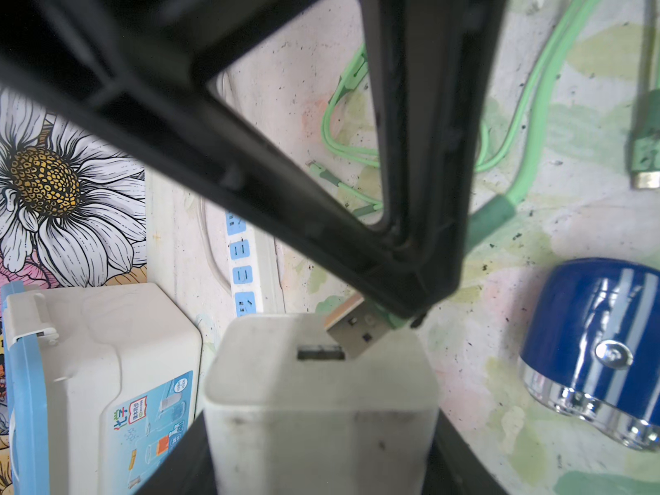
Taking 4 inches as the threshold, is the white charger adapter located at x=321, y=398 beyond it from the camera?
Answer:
no
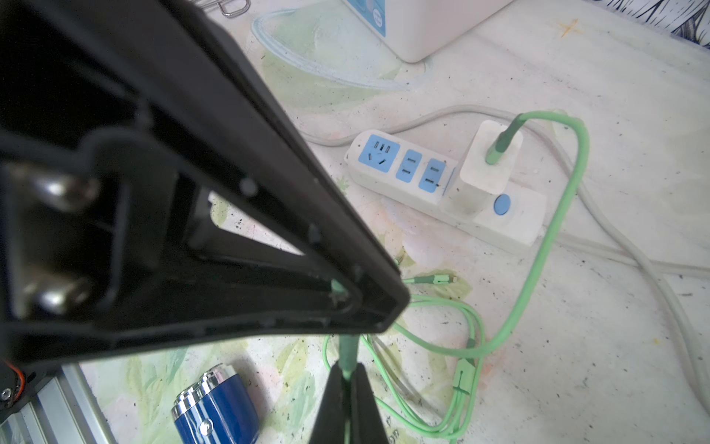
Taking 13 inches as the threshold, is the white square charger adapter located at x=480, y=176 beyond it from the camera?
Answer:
no
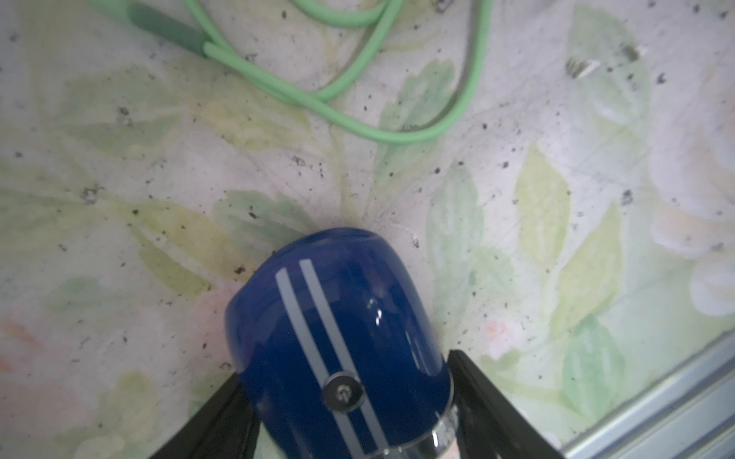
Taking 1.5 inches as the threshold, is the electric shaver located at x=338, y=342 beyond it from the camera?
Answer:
yes
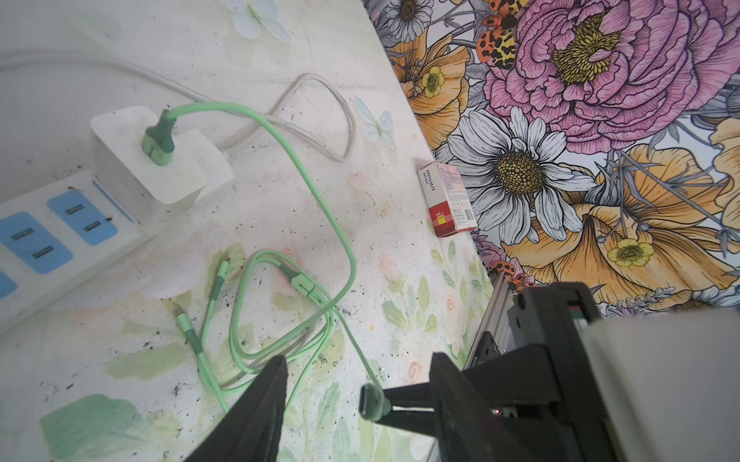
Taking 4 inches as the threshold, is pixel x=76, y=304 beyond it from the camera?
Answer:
yes
